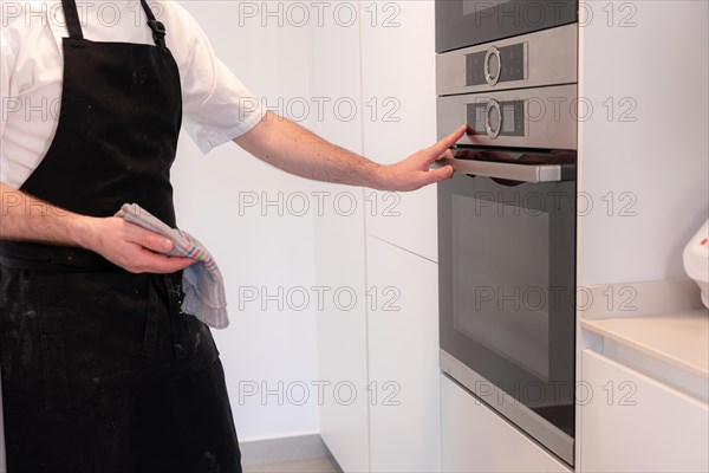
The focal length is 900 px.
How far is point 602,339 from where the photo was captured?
4.48ft

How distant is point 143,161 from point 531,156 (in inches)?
24.1

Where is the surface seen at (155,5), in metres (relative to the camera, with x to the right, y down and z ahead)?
(-0.33, -0.38, 1.50)

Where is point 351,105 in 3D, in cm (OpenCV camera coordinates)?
(-1, -35, 244)

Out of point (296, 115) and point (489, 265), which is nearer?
point (489, 265)

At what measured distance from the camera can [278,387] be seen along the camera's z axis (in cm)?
296

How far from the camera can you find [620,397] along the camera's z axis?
51.0 inches

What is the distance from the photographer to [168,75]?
1.47 metres

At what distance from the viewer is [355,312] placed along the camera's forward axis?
98.4 inches

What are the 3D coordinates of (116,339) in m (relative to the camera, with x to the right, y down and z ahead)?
(-0.36, 0.16, 1.36)

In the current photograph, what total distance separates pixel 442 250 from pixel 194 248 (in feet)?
2.45

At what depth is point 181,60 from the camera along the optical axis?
5.09 ft

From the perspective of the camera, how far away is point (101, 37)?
4.56ft

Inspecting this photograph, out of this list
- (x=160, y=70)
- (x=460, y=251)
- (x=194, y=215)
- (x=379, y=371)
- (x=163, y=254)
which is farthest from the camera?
(x=194, y=215)

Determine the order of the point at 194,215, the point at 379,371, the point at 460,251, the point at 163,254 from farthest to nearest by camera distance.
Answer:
the point at 194,215 > the point at 379,371 > the point at 460,251 > the point at 163,254

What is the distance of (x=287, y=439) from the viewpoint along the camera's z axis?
118 inches

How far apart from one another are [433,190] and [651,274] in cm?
56

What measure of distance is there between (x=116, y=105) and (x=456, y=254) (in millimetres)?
723

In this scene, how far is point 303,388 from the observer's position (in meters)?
2.99

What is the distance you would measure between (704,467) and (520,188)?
0.53 m

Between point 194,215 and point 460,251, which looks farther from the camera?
point 194,215

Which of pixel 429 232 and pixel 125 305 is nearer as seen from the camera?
pixel 125 305

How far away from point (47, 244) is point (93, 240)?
20 centimetres
